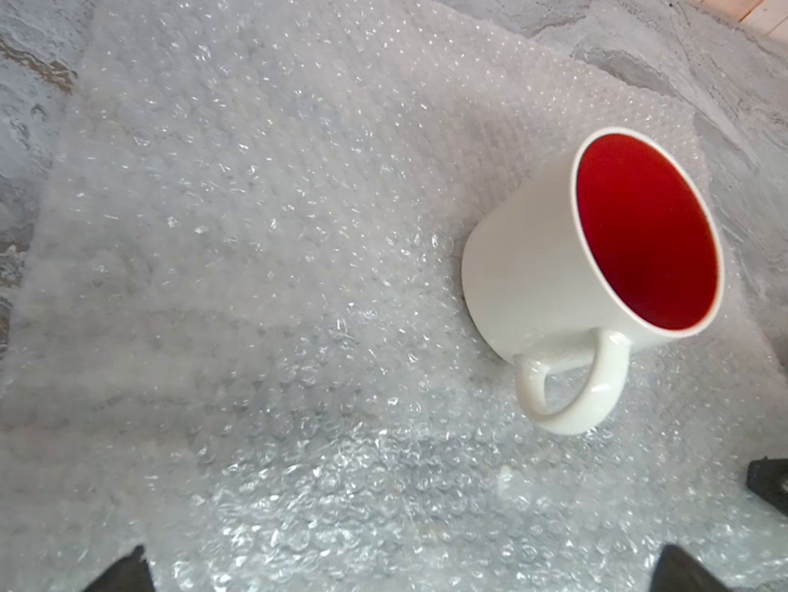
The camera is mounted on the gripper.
How far is the white mug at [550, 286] from where the fingertips are (centimetres)? -> approx. 13.8 centimetres
Which way should I jog the tool to line it up with the bubble wrap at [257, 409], left or right? -> left
Looking down the gripper's axis, how far ahead of the tips is the bubble wrap (centimetres)? -> approx. 9.0 centimetres
